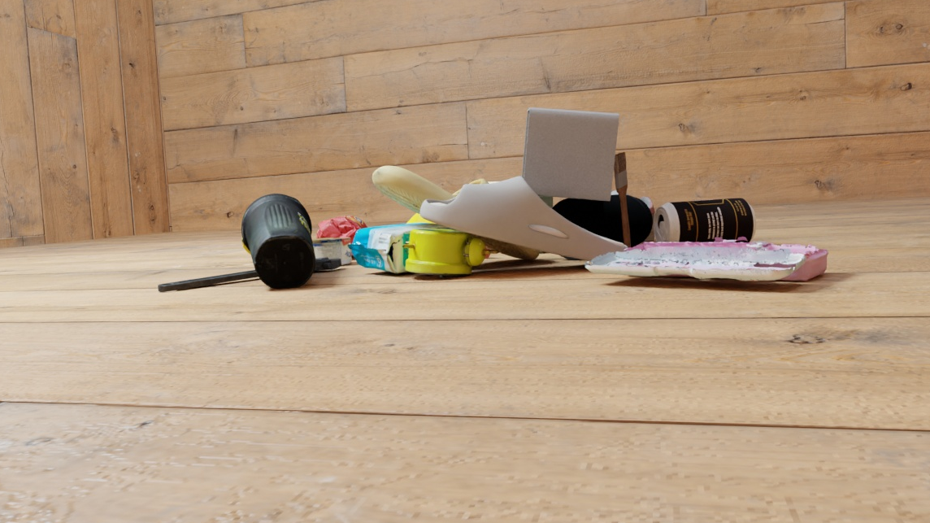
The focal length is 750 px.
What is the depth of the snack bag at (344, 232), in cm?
131.5
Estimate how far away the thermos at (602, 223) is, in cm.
110.2
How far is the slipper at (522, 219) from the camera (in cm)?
90.9
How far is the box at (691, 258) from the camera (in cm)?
74.8
